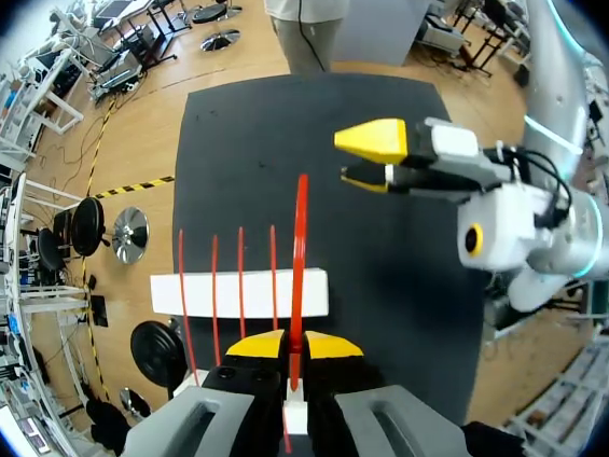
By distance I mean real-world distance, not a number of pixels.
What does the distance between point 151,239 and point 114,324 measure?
2.487 ft

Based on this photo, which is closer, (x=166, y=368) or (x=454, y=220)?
(x=454, y=220)

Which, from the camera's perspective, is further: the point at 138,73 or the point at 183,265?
the point at 138,73

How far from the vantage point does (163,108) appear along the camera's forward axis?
1.35 meters

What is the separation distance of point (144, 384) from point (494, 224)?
196.8cm

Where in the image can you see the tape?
[300,249]

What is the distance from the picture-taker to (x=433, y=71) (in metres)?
1.40

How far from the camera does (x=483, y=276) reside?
40.7 cm

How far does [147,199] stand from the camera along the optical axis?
124.5cm

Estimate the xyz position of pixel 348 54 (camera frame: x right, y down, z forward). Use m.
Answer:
(0.329, -1.265, 1.282)

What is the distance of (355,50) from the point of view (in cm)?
123.3

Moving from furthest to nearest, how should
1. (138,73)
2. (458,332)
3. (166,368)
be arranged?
(138,73) → (166,368) → (458,332)

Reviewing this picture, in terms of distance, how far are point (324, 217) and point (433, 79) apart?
1.88 metres

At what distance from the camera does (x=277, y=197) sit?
1.417 ft

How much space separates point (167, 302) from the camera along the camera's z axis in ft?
0.97

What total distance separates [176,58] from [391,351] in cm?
255.3

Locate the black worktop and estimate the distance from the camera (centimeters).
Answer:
(400,323), 39.6 centimeters

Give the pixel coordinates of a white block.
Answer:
[258, 294]

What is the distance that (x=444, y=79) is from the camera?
1389 millimetres

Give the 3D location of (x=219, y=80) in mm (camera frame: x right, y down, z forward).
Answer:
(-631, -1125, 1372)
